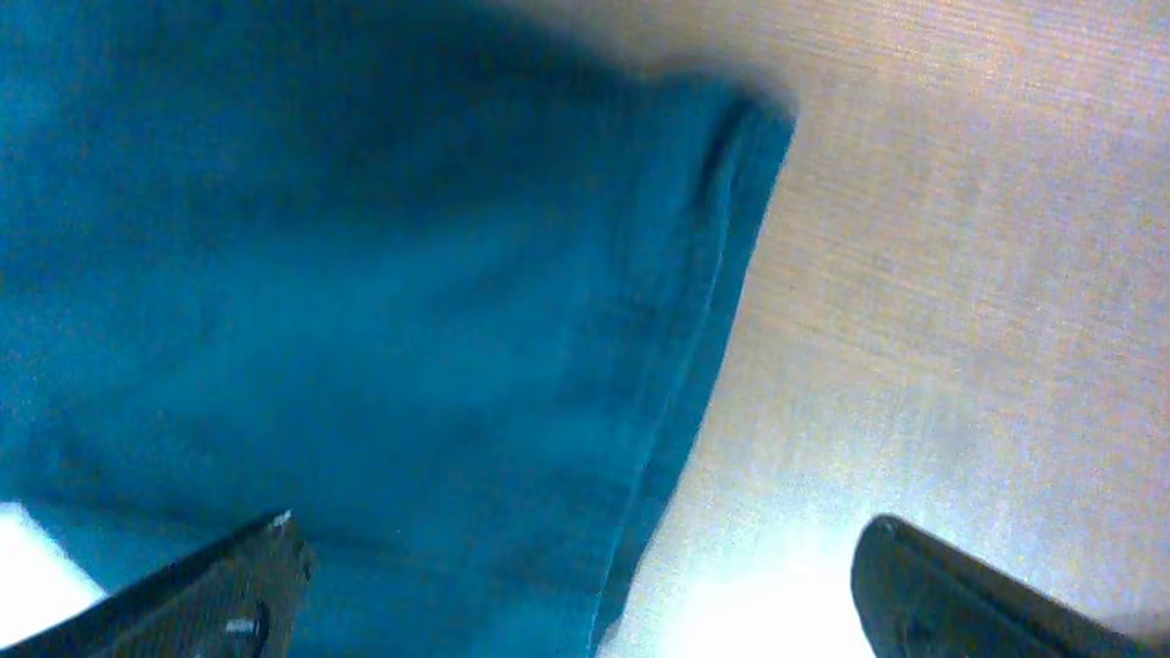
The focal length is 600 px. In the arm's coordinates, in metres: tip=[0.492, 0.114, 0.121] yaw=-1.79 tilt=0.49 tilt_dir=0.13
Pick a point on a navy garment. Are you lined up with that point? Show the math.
Navy garment: pixel (379, 231)
Spot straight below the gripper: (643, 431)
Gap right in the image: about -0.104 m
Gap up in the image: about 0.077 m
Image right, in the arm's axes = (cos(yaw), sin(yaw)) = (cos(-1.79), sin(-1.79)) = (-0.217, -0.976)
Image up, in the arm's axes = (-sin(yaw), cos(yaw)) = (0.976, -0.217)
Move = gap right * image right + gap up * image up = -0.104 * (-0.217, -0.976) + 0.077 * (0.976, -0.217) = (0.098, 0.085) m
Target = tip + move = (0.492, 0.114) + (0.098, 0.085) = (0.590, 0.199) m
Length of the move = sqrt(0.098^2 + 0.085^2) = 0.130 m
Lined up (within 0.02 m)? 0.130 >= 0.02, so no
